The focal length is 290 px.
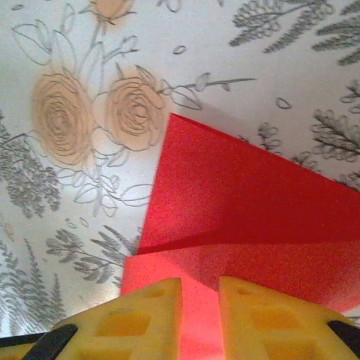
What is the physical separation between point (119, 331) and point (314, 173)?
0.07 meters

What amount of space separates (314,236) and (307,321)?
2.4cm

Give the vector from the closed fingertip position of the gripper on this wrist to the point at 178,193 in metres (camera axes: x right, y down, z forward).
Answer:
(-0.007, -0.031, 0.008)

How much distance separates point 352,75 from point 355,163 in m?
0.02

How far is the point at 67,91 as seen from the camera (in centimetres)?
12.1

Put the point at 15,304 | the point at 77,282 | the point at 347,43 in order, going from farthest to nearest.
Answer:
the point at 15,304, the point at 77,282, the point at 347,43

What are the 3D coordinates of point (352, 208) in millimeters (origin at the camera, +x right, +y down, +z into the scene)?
(44, 7, 72)

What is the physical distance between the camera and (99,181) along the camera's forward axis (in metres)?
0.12

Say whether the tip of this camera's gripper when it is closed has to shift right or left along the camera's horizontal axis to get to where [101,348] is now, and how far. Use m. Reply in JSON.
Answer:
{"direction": "left", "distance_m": 0.022}

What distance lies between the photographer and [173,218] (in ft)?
0.34

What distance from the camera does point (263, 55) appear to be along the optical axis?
0.252ft

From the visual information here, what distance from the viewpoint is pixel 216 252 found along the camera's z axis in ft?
0.31

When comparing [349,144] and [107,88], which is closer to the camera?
[349,144]

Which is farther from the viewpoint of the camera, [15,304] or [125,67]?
[15,304]

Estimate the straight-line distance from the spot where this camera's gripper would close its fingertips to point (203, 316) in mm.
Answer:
17

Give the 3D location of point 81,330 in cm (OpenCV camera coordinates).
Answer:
(-2.1, 3.2, 6.3)

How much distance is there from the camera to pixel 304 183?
7.8 cm

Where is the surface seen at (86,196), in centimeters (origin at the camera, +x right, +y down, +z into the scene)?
(-4.1, 0.7, 13.3)

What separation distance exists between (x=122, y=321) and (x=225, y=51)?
0.251 feet

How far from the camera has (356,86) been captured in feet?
0.22

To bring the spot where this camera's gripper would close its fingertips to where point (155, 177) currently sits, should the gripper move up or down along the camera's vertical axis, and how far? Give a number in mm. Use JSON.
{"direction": "up", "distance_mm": 36}

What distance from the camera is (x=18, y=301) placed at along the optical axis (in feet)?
0.66

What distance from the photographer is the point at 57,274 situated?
6.48 inches

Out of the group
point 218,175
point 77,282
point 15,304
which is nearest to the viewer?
point 218,175

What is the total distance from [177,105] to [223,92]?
1.7cm

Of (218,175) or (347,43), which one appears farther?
(218,175)
